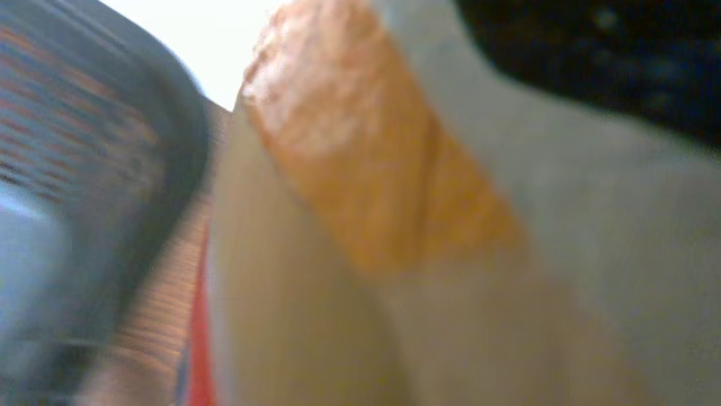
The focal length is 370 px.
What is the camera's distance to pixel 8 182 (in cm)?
32.7

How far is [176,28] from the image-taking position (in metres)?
0.435

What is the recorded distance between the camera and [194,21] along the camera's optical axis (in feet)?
1.391

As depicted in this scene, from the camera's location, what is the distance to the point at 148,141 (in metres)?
0.226

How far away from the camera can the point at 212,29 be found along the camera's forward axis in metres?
0.431

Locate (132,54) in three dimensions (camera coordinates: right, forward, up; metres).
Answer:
(-0.133, 0.208, 0.086)

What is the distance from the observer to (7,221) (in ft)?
1.068

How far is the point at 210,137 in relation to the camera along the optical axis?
0.219m

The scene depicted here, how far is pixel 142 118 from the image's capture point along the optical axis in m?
0.222

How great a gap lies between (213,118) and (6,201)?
258 millimetres

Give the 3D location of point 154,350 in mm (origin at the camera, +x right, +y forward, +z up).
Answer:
(-227, 394, -159)

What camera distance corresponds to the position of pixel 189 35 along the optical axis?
0.440 m

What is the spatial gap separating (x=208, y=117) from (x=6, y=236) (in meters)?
0.260

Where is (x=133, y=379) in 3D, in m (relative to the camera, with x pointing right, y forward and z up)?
(-0.238, 0.374, -0.182)

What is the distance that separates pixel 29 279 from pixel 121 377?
12.9 centimetres
